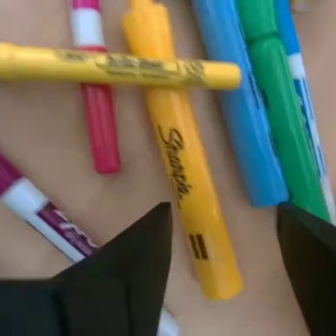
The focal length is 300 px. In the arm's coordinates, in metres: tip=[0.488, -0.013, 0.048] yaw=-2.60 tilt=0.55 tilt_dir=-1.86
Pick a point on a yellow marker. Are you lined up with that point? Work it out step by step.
Yellow marker: pixel (177, 177)
Where the gripper would land: (201, 213)
Error right in the image ≈ -0.009 m
Error up in the image ≈ 0.014 m
Image right, in the arm's axes = (cos(yaw), sin(yaw)) = (cos(-2.60), sin(-2.60)) = (-0.857, -0.516)
Image up, in the arm's axes = (-sin(yaw), cos(yaw)) = (0.516, -0.857)
Move = error right × image right + error up × image up = -0.009 × (-0.857, -0.516) + 0.014 × (0.516, -0.857) = (0.015, -0.007) m
New position = tip + move = (0.488, -0.013) + (0.015, -0.007) = (0.503, -0.020) m
Length of the move = √(0.015² + (-0.007)²) = 0.017 m
Lined up (within 0.02 m)? 0.017 < 0.02, so yes
